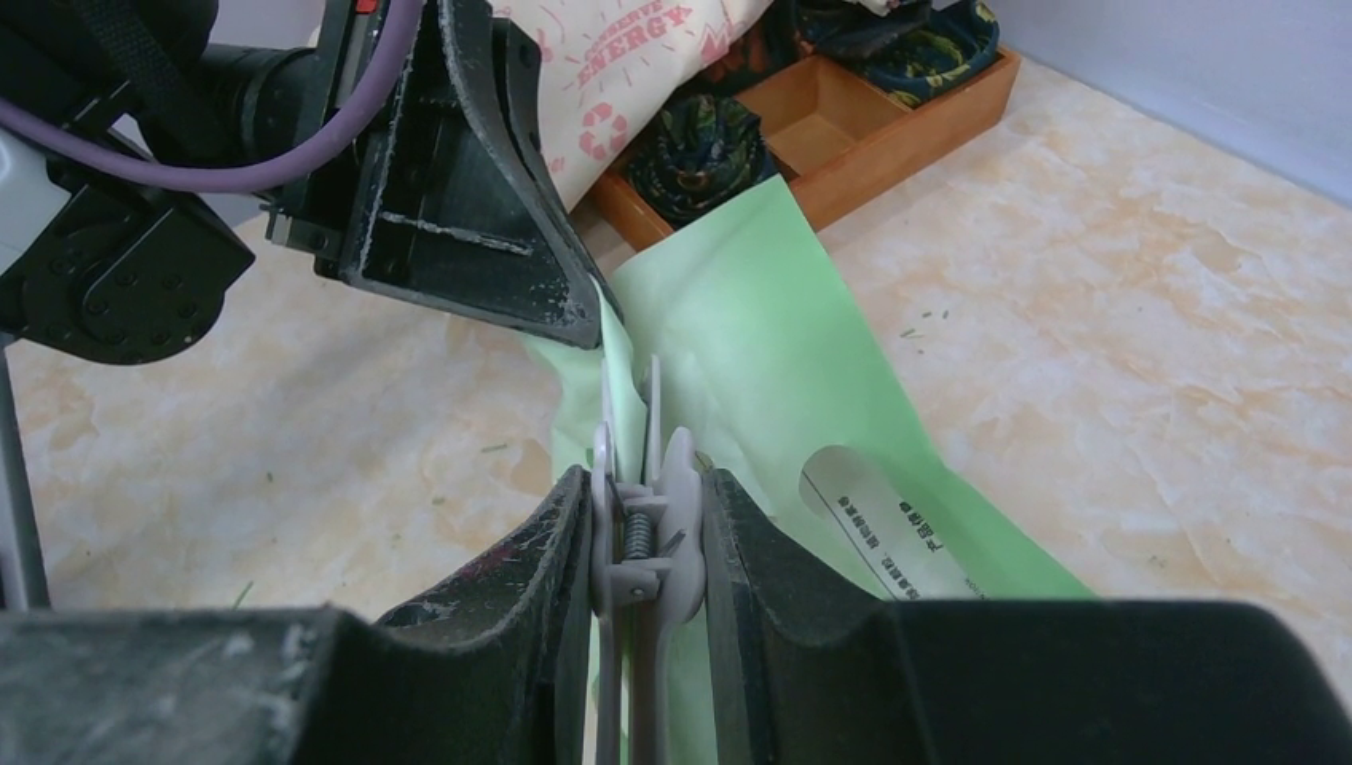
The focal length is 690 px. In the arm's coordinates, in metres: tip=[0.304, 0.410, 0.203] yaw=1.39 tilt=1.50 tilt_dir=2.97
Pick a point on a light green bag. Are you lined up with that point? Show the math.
Light green bag: pixel (753, 263)
Spot straight below the gripper: (659, 486)
Offset right in the picture ~ 0.026 m
Offset up in the picture ~ 0.097 m
Picture right, in the arm's axes = (cos(yaw), sin(yaw)) = (cos(1.39), sin(1.39)) = (0.180, 0.984)
Picture up, in the arm's axes = (-sin(yaw), cos(yaw)) = (-0.984, 0.180)
Move = offset right * picture right + offset up * picture up = 0.026 * (0.180, 0.984) + 0.097 * (-0.984, 0.180) = (-0.091, 0.043) m
New position = tip + move = (0.304, 0.410) + (-0.091, 0.043) = (0.213, 0.453) m
Length of the move = sqrt((-0.091)**2 + 0.043**2) = 0.101 m
Lined up (within 0.02 m)? 0.101 >= 0.02, so no
